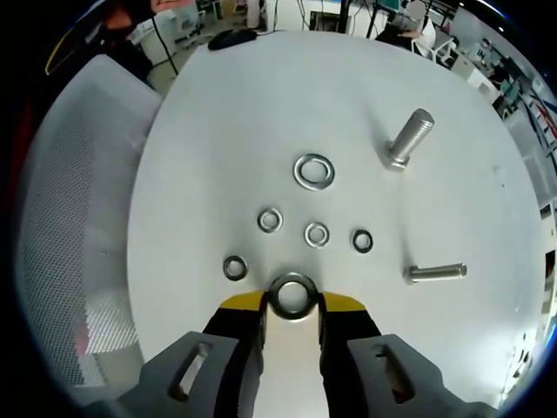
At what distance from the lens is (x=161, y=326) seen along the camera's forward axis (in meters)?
0.113

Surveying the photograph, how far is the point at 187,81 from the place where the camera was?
8.70 inches

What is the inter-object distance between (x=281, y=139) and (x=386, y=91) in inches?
7.89

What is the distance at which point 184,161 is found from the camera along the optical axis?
0.164 meters

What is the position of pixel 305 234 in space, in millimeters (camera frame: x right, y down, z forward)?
(14, 17, 139)

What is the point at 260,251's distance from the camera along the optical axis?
13.6cm

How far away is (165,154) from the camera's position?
169 millimetres

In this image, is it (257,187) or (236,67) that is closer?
(257,187)

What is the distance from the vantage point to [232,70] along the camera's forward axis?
0.221m

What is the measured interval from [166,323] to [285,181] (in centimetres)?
16.6

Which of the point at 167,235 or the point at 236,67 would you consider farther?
the point at 236,67

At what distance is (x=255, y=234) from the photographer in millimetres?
140

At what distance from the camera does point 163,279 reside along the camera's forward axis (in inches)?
5.01

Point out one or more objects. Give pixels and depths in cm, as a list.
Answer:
- small upright bolt [435,273]: 9.3 cm
- tabletop [218,114]: 18.4 cm
- large upright bolt [408,140]: 12.2 cm

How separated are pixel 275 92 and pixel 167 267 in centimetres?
22.5

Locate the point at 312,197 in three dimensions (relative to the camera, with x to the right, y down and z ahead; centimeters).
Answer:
(2.1, -1.3, 14.9)

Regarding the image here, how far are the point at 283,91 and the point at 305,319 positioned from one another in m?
0.242

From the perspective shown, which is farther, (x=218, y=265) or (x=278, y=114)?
(x=278, y=114)
